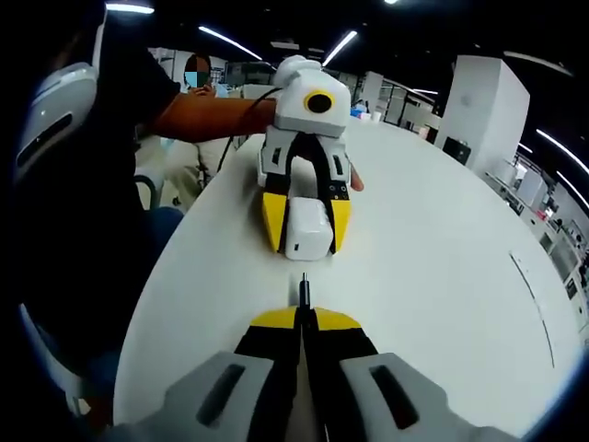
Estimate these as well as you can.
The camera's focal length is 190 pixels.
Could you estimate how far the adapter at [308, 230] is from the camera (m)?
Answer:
0.153 m
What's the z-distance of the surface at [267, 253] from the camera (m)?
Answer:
0.169 m
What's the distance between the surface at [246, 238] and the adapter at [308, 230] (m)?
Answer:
0.064 m
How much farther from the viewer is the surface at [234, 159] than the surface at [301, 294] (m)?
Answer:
0.185 m
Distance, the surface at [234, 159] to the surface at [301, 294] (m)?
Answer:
0.275 m
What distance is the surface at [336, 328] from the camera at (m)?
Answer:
0.089 m
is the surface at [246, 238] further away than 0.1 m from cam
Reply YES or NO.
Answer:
YES
